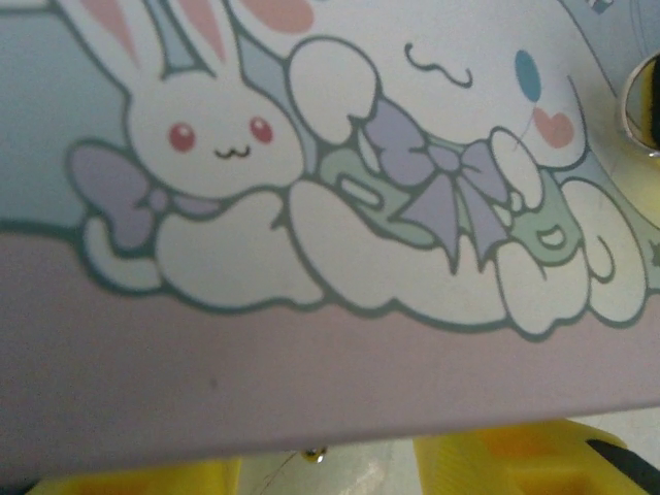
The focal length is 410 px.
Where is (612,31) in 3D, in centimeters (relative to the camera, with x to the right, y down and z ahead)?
(5.0, -3.8, 7.0)

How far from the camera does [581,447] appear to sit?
2.40 inches

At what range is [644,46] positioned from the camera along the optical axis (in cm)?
7.4

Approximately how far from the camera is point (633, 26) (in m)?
0.075

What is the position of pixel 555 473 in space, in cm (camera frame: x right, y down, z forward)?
(3.3, 3.2, 5.7)

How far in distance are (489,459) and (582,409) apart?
18 millimetres

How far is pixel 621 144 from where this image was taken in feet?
0.205

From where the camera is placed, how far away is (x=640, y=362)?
52 millimetres

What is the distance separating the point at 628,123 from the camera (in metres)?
0.061

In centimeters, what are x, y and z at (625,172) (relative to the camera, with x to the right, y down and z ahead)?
(4.6, -1.2, 6.1)

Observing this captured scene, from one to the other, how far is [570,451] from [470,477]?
17 millimetres

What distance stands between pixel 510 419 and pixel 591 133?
0.145 ft

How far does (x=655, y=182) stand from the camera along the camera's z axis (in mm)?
64

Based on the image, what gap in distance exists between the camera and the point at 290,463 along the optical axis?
3.99 inches

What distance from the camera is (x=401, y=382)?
0.035 metres

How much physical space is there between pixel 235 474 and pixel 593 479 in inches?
2.44
